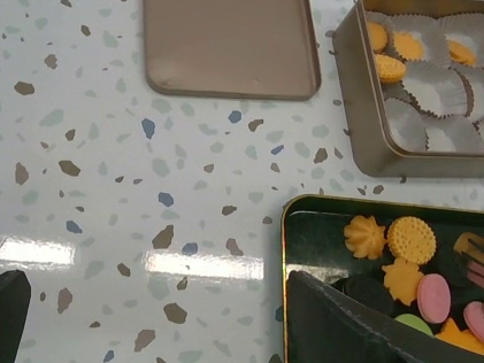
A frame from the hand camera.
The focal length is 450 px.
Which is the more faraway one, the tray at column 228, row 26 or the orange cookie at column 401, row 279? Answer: tray
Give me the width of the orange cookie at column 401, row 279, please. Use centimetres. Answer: 3.3
